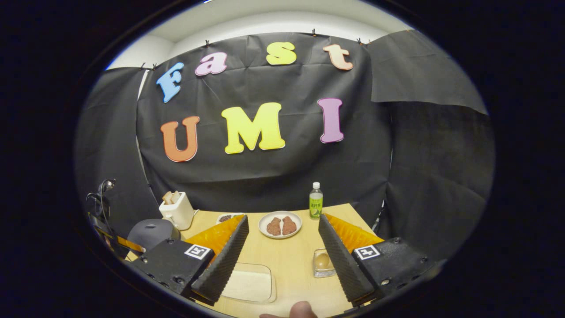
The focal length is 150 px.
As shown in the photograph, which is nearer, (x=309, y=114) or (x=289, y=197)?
(x=309, y=114)

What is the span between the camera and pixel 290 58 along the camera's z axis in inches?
27.25

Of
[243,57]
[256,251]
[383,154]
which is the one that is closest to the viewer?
[256,251]

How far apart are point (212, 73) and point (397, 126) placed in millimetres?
1274

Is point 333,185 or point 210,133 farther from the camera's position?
point 333,185

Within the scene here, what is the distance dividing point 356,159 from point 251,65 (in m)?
0.977

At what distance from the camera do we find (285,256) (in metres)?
0.424

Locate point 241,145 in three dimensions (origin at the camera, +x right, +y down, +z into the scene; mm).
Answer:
(-249, -116, 810)

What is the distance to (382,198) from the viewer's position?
34.25 inches

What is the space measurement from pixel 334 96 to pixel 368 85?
0.332 meters

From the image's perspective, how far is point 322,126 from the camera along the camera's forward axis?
2.638ft

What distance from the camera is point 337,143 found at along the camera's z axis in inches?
32.91

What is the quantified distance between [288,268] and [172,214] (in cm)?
57.1

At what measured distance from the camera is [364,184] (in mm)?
883

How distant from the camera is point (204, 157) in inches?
30.44

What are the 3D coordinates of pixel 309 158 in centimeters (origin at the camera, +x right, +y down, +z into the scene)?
(15.4, -2.5, 84.7)

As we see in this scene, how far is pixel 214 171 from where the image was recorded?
31.50 inches

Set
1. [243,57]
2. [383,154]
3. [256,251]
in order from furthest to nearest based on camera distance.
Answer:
[383,154] → [243,57] → [256,251]

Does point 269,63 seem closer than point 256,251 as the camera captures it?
No

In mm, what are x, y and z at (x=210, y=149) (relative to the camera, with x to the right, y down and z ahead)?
(-442, -85, 777)

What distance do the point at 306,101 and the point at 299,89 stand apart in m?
0.099

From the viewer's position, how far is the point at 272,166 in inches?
33.13

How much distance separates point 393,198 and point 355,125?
641 mm
